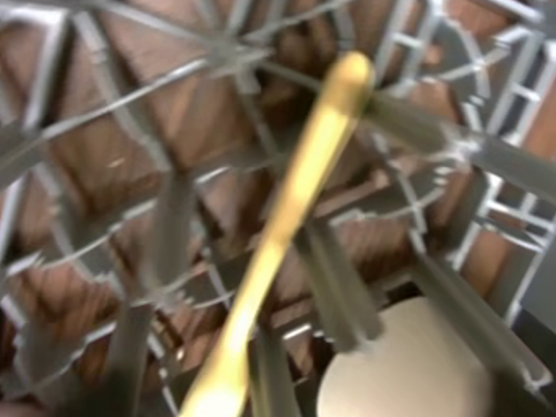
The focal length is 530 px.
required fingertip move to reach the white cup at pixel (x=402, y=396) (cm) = right by 3, down by 6 and forward by 6
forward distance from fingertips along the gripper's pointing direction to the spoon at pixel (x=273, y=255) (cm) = 9
